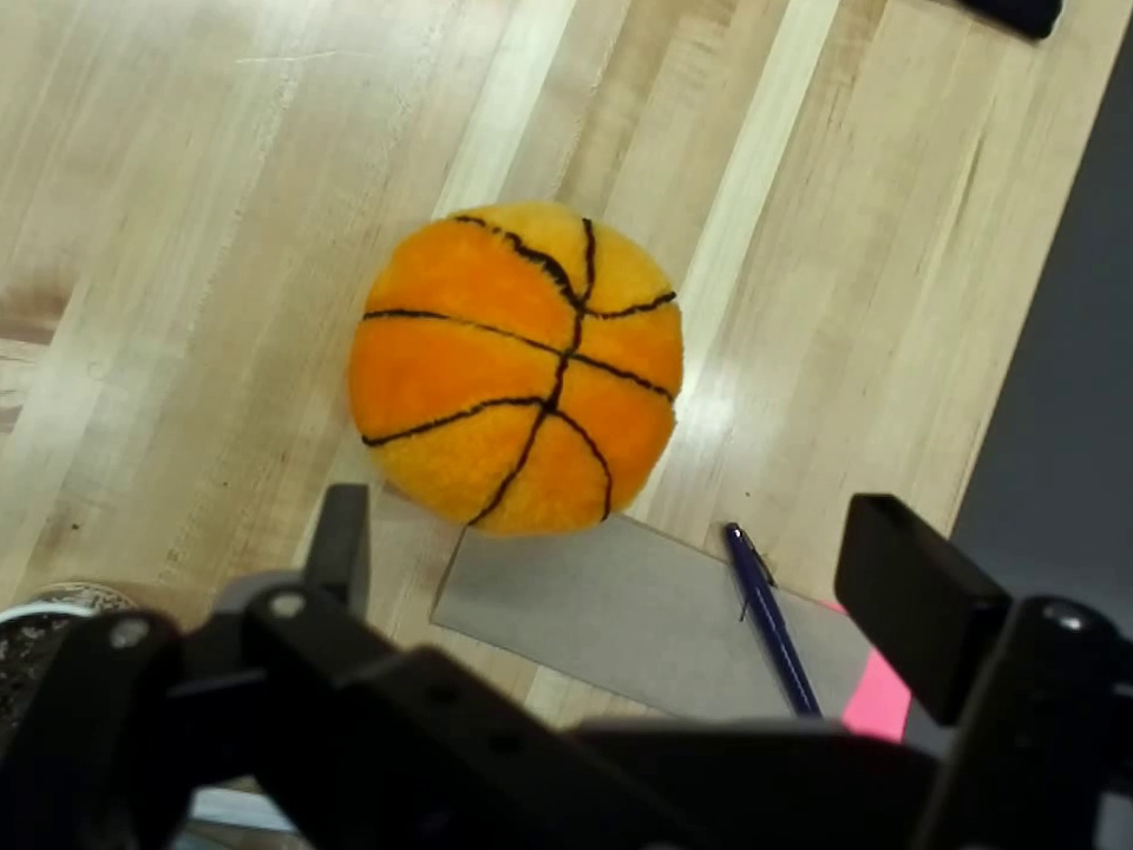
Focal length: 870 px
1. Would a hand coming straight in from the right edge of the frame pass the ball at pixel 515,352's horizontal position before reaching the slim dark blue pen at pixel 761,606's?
no
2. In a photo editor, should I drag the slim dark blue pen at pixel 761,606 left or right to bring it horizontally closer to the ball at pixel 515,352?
left
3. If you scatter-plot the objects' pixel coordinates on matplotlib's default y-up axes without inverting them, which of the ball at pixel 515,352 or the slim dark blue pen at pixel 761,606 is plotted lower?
the ball
